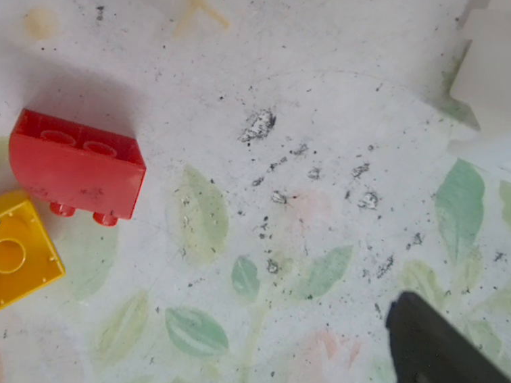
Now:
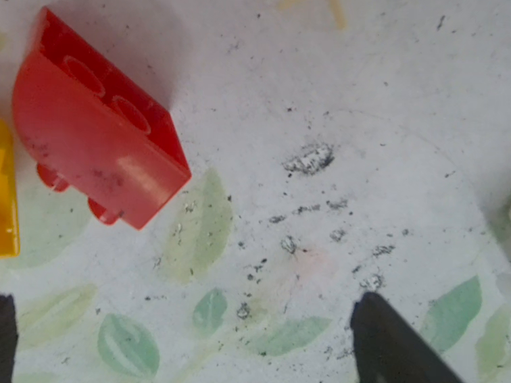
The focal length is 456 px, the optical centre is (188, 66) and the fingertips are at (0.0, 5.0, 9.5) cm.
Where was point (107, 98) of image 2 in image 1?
[79, 145]
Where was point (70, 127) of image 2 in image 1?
[53, 169]
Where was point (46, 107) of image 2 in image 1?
[33, 163]
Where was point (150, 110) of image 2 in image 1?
[118, 143]
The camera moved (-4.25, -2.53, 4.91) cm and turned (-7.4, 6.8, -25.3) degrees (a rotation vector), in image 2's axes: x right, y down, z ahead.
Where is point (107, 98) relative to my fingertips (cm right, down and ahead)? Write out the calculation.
In image 1: (79, 145)
Lens distortion: small
Without the rotation = (79, 145) rotated by (7.4, -6.8, 25.3) degrees = (11, 21)
Disparity in x = 11 - 107 = -96 px
Pixels from centre = 11 - 188 = -177 px
Depth = (focal length * move right - pixels from centre * move ahead) / disparity = (456 * (-4.25) - (-177) * 4.91) / (-96) = (-1938 - (-869.07)) / (-96) = -1068.93 / (-96) = 11.1 cm
Right of the camera = (x - centre x) * depth / focal length = (107 - 188) * 11.1 / 456 = -2.0 cm
Down from the camera = (y - centre y) * depth / focal length = (98 - 66) * 11.1 / 456 = 0.8 cm
From the fingertips = (right, down, depth) - fingertips = (-2.0, 0.8, 11.1) - (0.0, 5.0, 9.5) = (-2.0, -4.2, 1.6) cm
Between the fingers? no
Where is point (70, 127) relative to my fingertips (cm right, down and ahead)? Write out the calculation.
In image 1: (53, 169)
Lens distortion: small
Without the rotation = (53, 169) rotated by (7.4, -6.8, 25.3) degrees = (-24, 32)
Disparity in y = 32 - 127 = -95 px
Pixels from centre = 32 - 66 = -34 px
Depth = (focal length * move down - pixels from centre * move ahead) / disparity = (456 * (-2.53) - (-34) * 4.91) / (-95) = (-1153.68 - (-166.94)) / (-95) = -986.74 / (-95) = 10.4 cm
Right of the camera = (x - centre x) * depth / focal length = (70 - 188) * 10.4 / 456 = -2.7 cm
Down from the camera = (y - centre y) * depth / focal length = (127 - 66) * 10.4 / 456 = 1.4 cm
From the fingertips = (right, down, depth) - fingertips = (-2.7, 1.4, 10.4) - (0.0, 5.0, 9.5) = (-2.7, -3.6, 0.9) cm
Between the fingers? no
